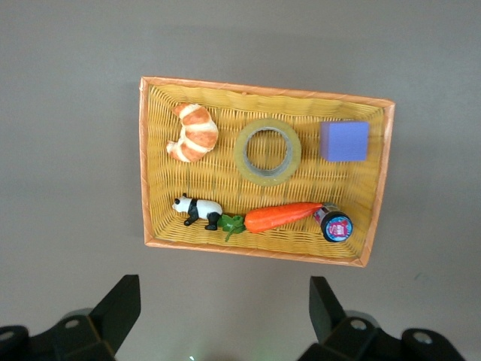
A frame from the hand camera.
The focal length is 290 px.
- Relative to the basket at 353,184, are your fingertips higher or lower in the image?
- Lower.
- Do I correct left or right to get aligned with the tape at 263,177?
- Right.
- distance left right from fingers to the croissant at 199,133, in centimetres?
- Left 6.0 cm.
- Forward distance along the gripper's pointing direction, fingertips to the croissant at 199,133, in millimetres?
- 318 mm.
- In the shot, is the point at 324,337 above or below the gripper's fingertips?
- Below.
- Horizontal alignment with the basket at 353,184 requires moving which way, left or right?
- Right.
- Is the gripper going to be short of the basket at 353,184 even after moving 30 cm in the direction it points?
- Yes.
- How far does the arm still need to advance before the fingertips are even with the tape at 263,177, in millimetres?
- 328 mm.
